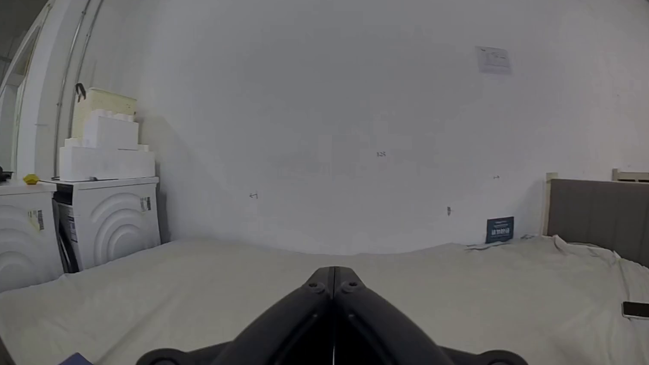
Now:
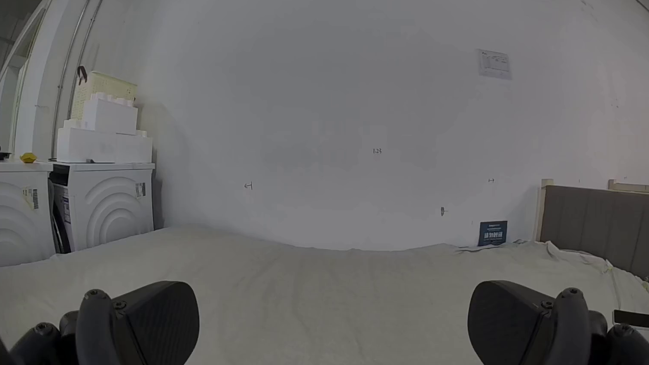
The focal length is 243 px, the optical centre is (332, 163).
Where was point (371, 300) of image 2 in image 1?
hidden
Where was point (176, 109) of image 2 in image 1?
[176, 121]
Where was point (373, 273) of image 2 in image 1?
[383, 277]
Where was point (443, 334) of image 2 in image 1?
[456, 336]
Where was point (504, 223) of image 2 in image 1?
[510, 219]
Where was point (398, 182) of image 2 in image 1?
[403, 185]
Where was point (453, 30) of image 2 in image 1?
[451, 28]
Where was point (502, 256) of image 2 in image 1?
[510, 253]
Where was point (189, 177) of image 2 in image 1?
[193, 190]
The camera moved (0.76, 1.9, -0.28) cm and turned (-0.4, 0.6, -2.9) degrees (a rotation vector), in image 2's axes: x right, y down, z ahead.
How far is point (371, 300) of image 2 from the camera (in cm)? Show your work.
Match in image 1: hidden, so can't triangulate
Depth ≈ 59.8 cm
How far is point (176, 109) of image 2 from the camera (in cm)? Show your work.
Match in image 1: (176, 121)
Lens distortion: too large to triangulate
Depth ≈ 126.7 cm
